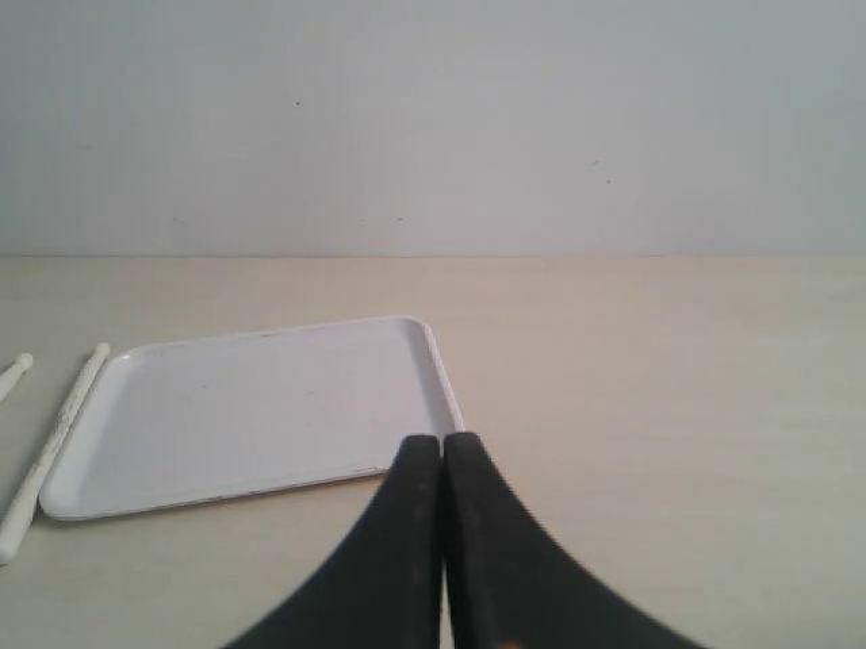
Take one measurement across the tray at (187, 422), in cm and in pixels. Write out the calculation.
True size ≈ 26.6 cm
Edge pixels: (68, 440), (448, 381)
Size in the image = √((448 - 68)² + (440 - 381)²) = 385 px
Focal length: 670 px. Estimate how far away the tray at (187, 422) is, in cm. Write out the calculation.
Distance = focal length · true size / size in the image = 670 · 26.6 / 385 = 46.3 cm
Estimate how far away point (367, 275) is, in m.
0.674
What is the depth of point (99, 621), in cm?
33.5
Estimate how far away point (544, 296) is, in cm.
61.5
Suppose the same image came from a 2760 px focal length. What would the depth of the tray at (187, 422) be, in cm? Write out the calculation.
Distance = focal length · true size / size in the image = 2760 · 26.6 / 385 = 190.7 cm
